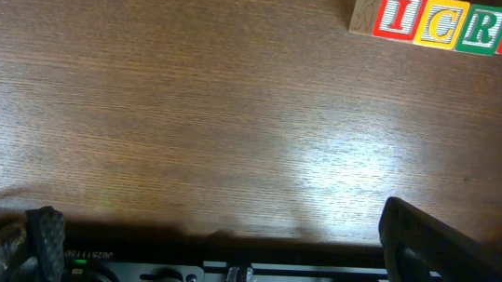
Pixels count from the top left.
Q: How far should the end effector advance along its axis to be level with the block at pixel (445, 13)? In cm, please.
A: About 12.9 cm
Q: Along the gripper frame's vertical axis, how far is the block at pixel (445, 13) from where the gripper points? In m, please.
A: 0.047 m up
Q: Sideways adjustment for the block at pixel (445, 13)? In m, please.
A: 0.149 m right
